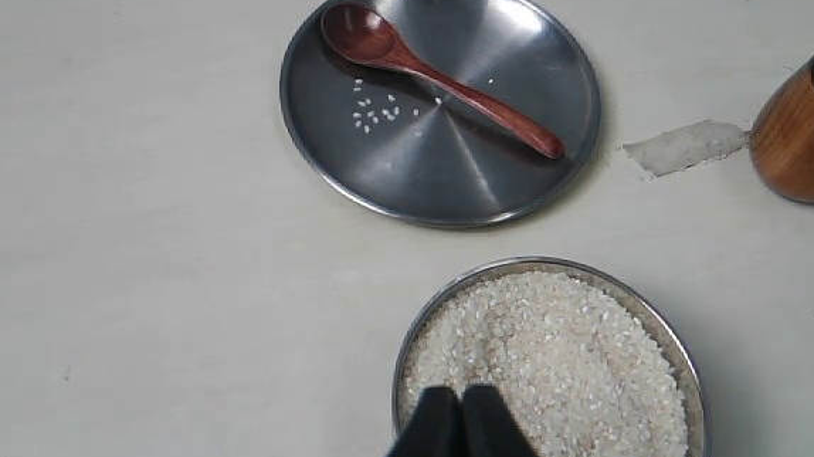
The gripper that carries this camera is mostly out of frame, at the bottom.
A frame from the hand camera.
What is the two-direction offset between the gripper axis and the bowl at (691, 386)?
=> right 10.6 cm and down 9.6 cm
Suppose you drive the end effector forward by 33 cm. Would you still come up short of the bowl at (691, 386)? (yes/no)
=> no
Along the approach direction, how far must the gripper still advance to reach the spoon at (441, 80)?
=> ~35.0 cm
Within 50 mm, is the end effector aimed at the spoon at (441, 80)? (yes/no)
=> yes
